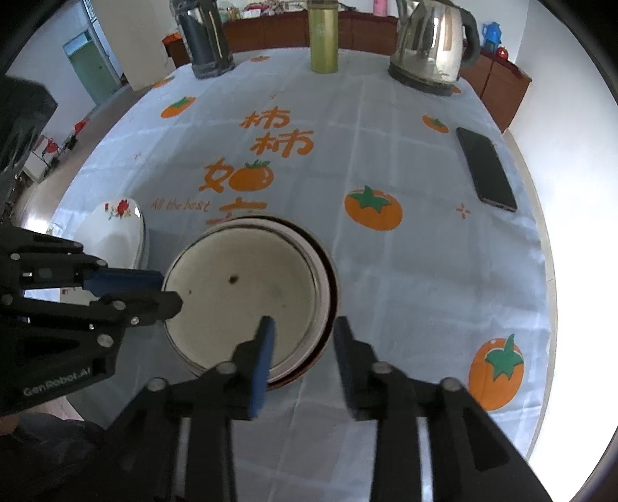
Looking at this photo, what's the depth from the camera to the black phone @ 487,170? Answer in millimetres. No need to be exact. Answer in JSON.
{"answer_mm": 248}

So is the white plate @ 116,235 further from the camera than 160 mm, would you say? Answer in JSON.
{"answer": true}

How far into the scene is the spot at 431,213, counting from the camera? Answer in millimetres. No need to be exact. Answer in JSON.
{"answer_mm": 233}

